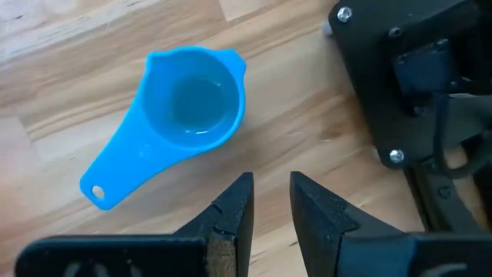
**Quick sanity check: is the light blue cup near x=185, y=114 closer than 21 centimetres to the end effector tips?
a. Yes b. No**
a.

